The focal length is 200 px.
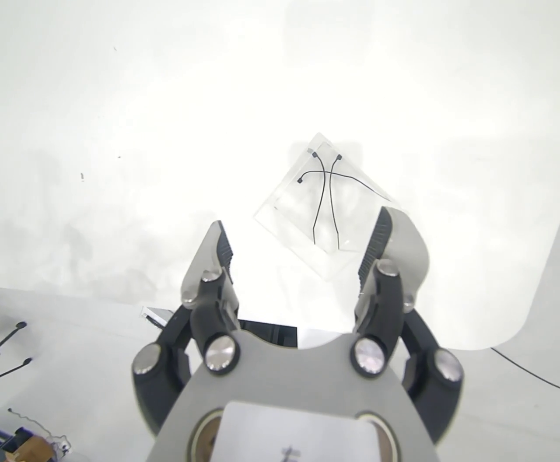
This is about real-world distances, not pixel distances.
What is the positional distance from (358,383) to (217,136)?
221mm

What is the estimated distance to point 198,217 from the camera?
238 millimetres

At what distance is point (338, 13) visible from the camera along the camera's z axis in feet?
0.496

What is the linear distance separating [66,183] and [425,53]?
44.0 cm

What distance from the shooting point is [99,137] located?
9.22 inches

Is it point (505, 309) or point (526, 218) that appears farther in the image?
point (505, 309)

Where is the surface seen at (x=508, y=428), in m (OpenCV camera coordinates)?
(1.129, 1.134, 1.017)

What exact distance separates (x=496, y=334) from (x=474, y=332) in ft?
0.064

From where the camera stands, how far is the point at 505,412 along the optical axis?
3.256 ft

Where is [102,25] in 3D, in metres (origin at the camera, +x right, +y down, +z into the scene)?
(-0.195, -0.192, 0.194)

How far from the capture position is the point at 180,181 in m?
0.228

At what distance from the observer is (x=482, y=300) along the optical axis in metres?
0.194

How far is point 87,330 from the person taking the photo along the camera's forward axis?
1.582 metres

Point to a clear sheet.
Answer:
(285, 218)

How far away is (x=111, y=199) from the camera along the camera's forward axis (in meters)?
0.260

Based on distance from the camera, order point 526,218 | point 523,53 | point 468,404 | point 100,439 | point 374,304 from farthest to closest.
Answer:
point 100,439 > point 468,404 > point 526,218 > point 523,53 > point 374,304

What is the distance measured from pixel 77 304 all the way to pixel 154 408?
2.310 metres

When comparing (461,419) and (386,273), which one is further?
(461,419)
